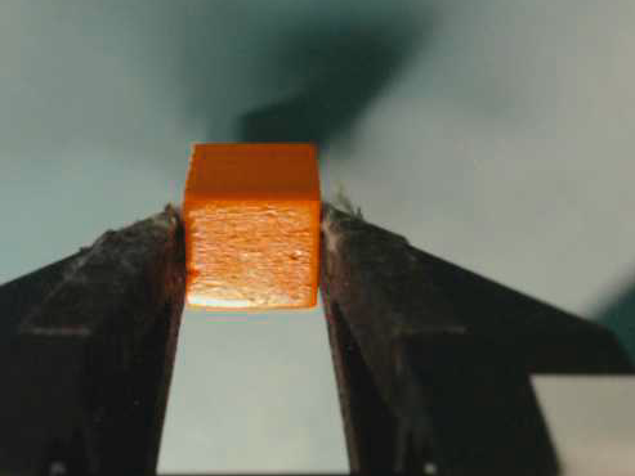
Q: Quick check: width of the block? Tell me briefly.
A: 2.2 cm
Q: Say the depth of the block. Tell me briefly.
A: Roughly 13.9 cm from the viewpoint.
